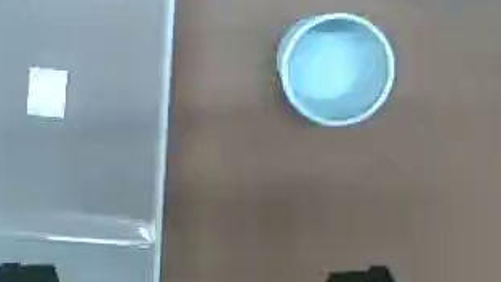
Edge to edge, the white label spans 3.6 cm.
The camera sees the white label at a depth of 58.6 cm.
